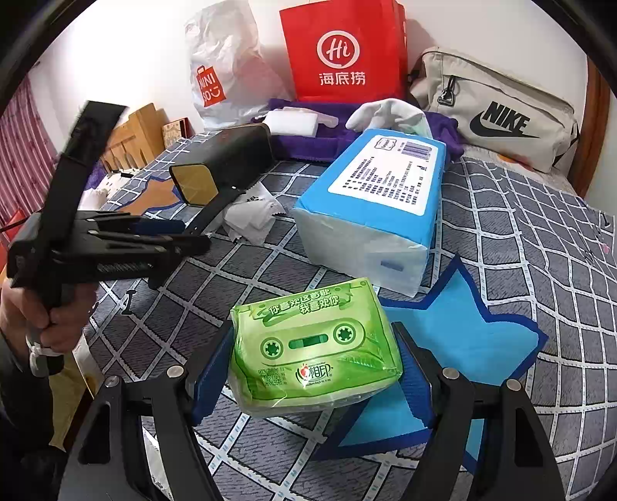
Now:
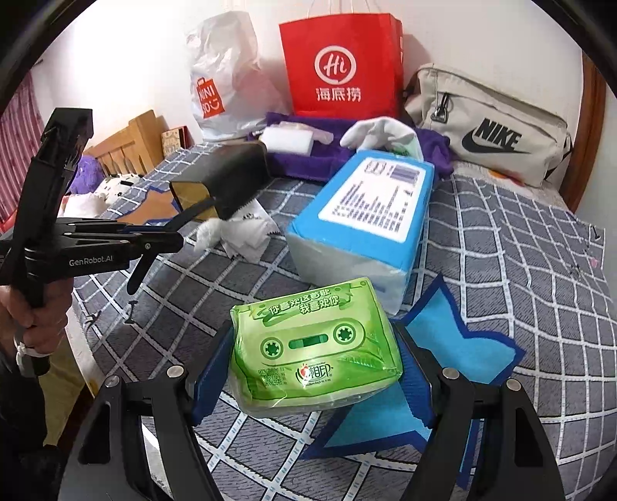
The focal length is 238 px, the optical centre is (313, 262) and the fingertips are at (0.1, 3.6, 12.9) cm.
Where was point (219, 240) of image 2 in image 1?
[221, 224]
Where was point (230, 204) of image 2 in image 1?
[233, 188]
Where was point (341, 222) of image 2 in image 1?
[354, 195]
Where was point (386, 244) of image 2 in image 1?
[403, 216]
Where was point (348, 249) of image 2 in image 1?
[362, 223]
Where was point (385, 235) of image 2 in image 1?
[402, 207]
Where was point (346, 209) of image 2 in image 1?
[357, 182]
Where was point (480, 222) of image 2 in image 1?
[494, 204]
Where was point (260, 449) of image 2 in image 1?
[267, 449]
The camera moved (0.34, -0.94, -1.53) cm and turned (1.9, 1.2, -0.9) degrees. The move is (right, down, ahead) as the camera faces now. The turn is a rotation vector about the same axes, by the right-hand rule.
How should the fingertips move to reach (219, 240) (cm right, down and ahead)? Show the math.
In image 1: (221, 224)
Lens distortion: too large to triangulate
Estimated depth ≈ 24.4 cm
Right of the camera ≈ -10.2 cm
Down from the camera ≈ -2.3 cm
Offset = (right, down, depth) - fingertips = (-10.2, -2.3, 24.4) - (0.1, 3.6, 12.9) = (-10.3, -5.9, 11.5) cm
Between the fingers? no
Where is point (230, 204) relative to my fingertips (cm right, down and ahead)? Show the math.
In image 1: (233, 188)
Lens distortion: too large to triangulate
Estimated depth ≈ 26.9 cm
Right of the camera ≈ -10.0 cm
Down from the camera ≈ -7.0 cm
Offset = (right, down, depth) - fingertips = (-10.0, -7.0, 26.9) - (0.1, 3.6, 12.9) = (-10.1, -10.6, 14.0) cm
Between the fingers? no
